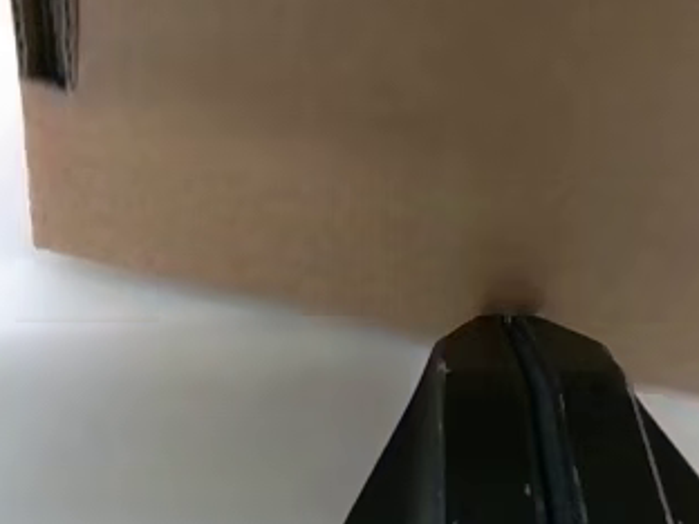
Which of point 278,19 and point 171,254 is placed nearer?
point 278,19

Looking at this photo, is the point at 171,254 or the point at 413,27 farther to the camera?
the point at 171,254

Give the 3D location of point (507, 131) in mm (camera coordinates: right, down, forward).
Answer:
(12, -10, 69)

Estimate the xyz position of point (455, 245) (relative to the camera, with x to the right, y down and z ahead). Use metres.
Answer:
(0.010, -0.002, 0.083)

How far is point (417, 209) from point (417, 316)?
0.74 inches

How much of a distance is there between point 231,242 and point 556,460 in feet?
0.129

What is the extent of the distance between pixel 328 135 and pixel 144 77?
15mm

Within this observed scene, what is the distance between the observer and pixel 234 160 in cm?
7.6

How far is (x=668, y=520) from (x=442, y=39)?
3.8cm

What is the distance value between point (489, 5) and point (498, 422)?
0.031m

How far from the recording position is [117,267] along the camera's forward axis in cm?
9.7

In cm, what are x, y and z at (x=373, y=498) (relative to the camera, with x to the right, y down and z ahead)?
(0.2, 1.8, 6.6)

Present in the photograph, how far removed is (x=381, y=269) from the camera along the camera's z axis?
87 mm

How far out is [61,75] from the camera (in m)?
0.071

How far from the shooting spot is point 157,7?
0.213 feet

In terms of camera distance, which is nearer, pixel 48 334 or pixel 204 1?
pixel 204 1

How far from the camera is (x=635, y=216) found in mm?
76

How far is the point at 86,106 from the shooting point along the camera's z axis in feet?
0.241

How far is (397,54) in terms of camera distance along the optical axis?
65 mm

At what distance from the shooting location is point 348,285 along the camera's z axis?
91mm
